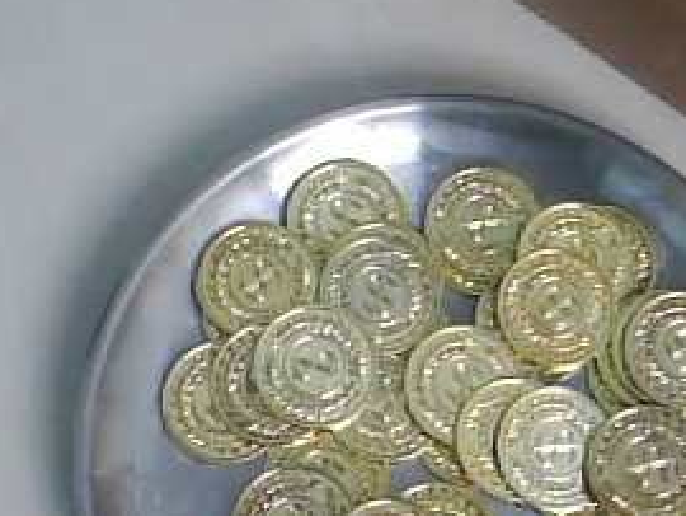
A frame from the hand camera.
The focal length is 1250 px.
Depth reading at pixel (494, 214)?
The depth is 365 mm.
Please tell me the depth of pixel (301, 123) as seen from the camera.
Maybe 378 mm.
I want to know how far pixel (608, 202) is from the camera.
I'd say 365 mm.
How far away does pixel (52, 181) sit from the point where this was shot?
Pixel (52, 181) sits about 369 mm away.
